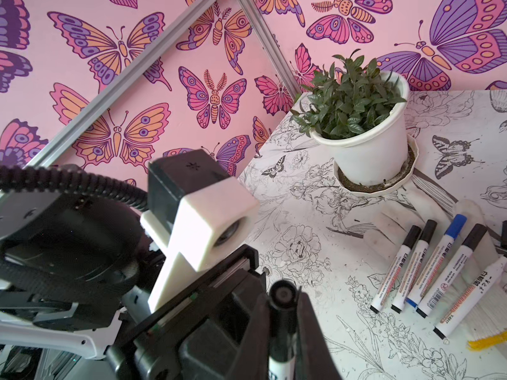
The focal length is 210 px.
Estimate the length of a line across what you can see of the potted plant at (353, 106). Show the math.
Actual span ≈ 22.0 cm
Opposite edges: (318, 71), (406, 159)
Span in pixels = sqrt((406 - 318)^2 + (159 - 71)^2) = 124 px
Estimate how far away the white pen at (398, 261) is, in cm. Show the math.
Actual span ≈ 13.6 cm
Opposite edges: (373, 311), (417, 226)
Span in pixels = sqrt((417 - 373)^2 + (311 - 226)^2) = 96 px
Depth = focal length * actual span / span in pixels = 210 * 13.6 / 96 = 29.8 cm
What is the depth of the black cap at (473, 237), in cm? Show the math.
Actual span ≈ 3.4 cm
Opposite edges: (468, 246), (482, 224)
Span in pixels = sqrt((482 - 468)^2 + (246 - 224)^2) = 26 px
Depth = focal length * actual span / span in pixels = 210 * 3.4 / 26 = 27.5 cm
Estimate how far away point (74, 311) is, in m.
0.162
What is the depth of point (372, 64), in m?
0.323
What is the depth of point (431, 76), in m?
0.470
